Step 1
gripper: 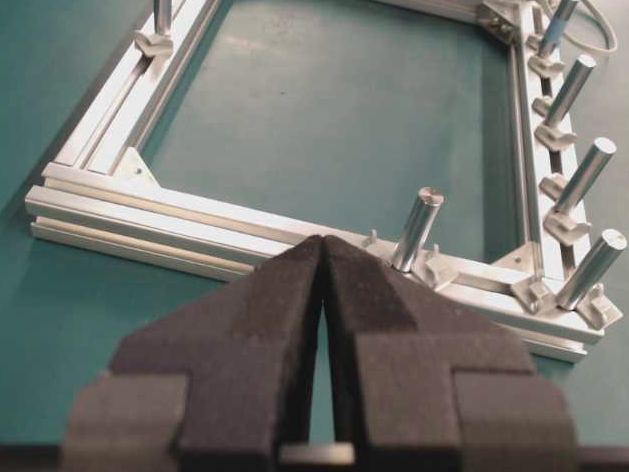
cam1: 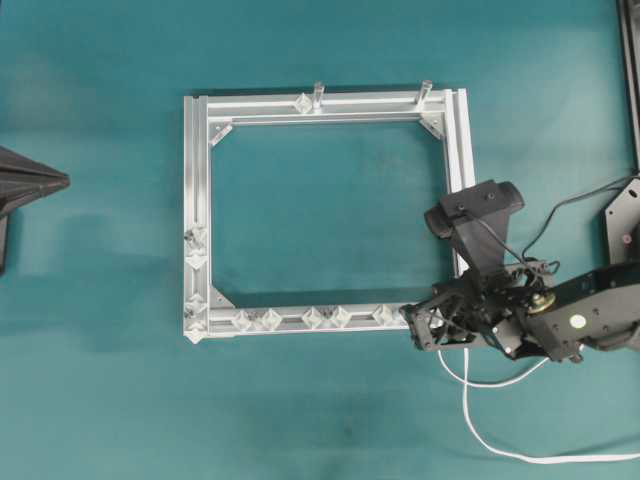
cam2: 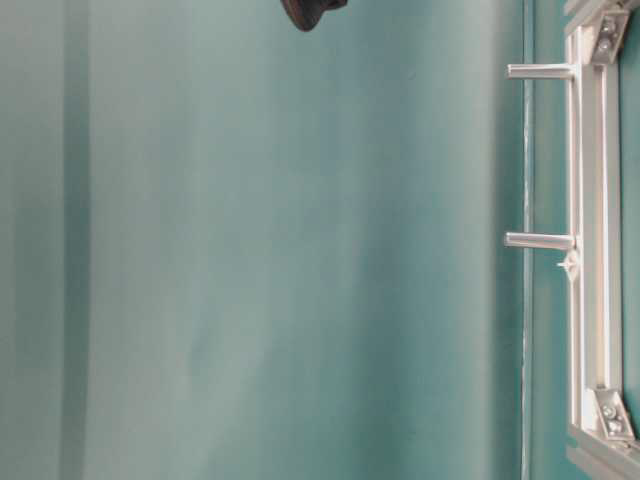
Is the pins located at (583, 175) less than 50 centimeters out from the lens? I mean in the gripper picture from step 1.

Yes.

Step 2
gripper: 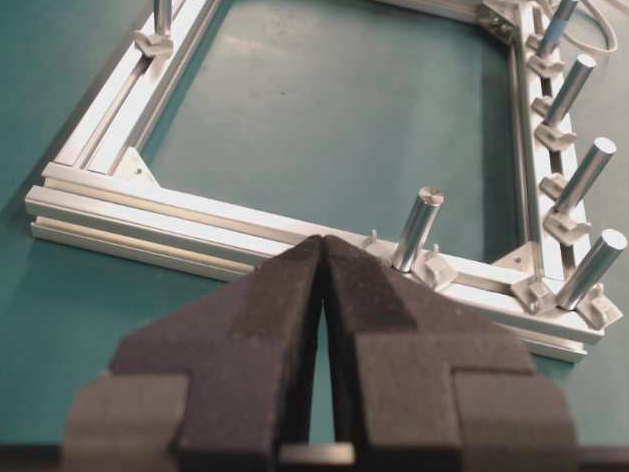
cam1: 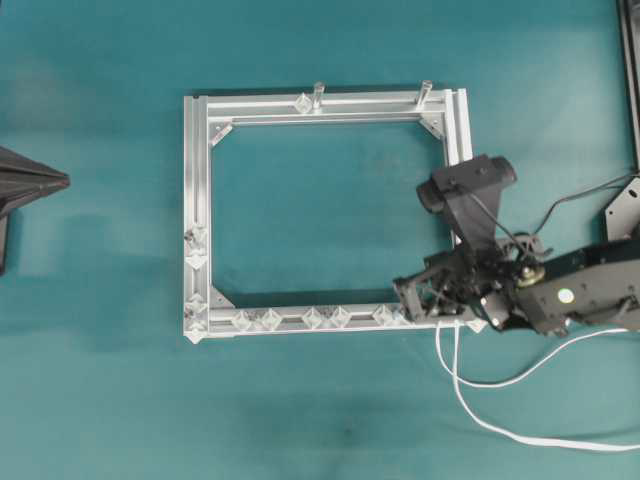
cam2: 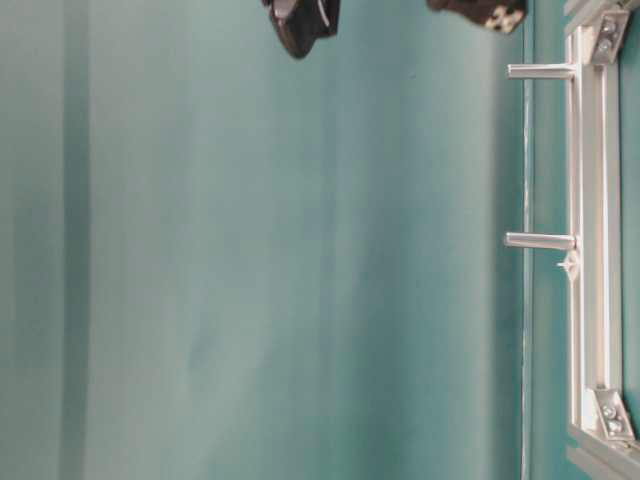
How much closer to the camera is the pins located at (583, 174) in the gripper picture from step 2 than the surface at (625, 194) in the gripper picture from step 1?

9.5 centimeters.

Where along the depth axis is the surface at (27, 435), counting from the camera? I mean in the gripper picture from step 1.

~27.3 centimeters.

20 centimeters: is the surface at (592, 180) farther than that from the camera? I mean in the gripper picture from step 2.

Yes.

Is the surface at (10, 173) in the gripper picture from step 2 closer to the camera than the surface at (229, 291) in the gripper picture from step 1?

No.

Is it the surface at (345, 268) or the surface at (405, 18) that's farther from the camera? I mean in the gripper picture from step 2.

The surface at (405, 18).

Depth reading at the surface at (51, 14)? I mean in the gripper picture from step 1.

~47.8 centimeters.

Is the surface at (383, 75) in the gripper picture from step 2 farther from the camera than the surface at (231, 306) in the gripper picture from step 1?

Yes.

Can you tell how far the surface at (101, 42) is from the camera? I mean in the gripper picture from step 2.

~46.5 centimeters.

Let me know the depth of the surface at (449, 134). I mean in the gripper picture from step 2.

~46.3 centimeters.

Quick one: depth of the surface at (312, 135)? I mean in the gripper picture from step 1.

~43.7 centimeters.

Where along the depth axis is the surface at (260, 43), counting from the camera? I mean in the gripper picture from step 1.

~49.9 centimeters.

